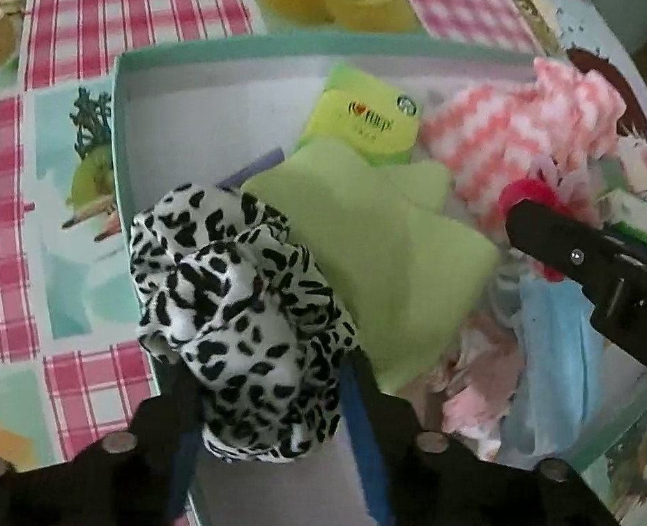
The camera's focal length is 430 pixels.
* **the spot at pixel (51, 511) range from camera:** 5.8 centimeters
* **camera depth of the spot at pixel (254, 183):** 14.8 centimeters
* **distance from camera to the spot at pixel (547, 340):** 17.8 centimeters
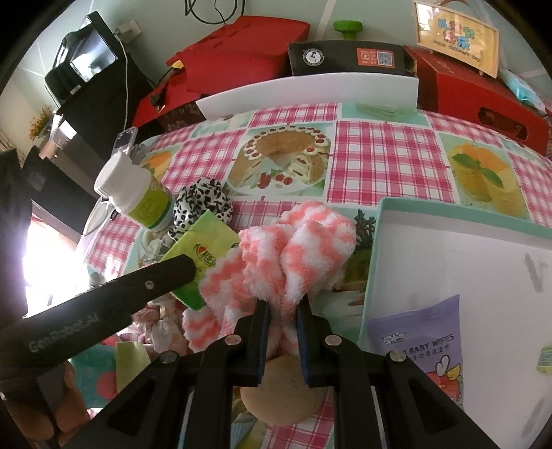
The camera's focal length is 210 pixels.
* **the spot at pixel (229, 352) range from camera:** 7.0 centimeters
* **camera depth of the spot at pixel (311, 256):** 10.3 centimeters
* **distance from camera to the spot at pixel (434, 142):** 16.9 centimeters
